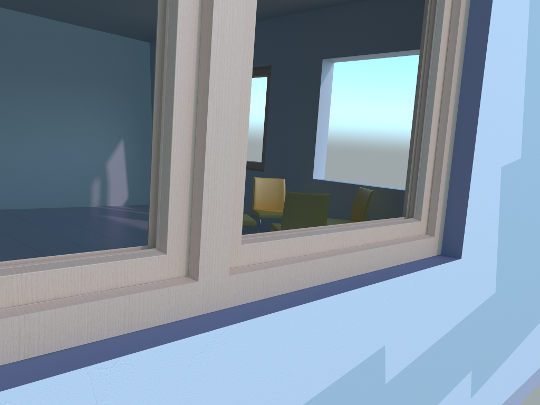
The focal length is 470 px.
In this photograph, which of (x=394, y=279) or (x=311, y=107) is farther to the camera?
(x=311, y=107)

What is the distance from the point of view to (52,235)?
4615 millimetres

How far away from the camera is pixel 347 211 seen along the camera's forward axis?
4.77 m

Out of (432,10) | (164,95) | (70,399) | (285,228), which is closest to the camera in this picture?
(70,399)

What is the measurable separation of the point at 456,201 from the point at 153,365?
112 cm

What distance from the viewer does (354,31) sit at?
15.2ft

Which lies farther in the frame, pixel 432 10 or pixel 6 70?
pixel 6 70

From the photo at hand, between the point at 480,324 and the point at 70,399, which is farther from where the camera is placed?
the point at 480,324

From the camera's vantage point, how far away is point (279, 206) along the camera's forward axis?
493cm

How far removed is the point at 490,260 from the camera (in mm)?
1655

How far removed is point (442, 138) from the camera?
1.43m

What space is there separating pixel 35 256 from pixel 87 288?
139 inches

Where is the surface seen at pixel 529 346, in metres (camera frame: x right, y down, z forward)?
(1.22, 0.68, 2.19)

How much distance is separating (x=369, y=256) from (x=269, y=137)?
14.5ft

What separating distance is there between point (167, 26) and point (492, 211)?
4.27ft

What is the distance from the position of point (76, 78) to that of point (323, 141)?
368 cm

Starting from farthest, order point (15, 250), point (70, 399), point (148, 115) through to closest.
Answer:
point (148, 115)
point (15, 250)
point (70, 399)

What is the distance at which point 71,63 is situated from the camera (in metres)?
6.42

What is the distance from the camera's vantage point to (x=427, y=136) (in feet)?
4.63

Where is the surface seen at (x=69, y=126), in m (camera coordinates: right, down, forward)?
(-2.74, -1.04, 6.40)

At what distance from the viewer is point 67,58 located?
6381mm

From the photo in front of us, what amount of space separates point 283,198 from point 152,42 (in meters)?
3.86

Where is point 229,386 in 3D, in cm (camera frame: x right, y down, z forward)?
(-7, 32, 81)
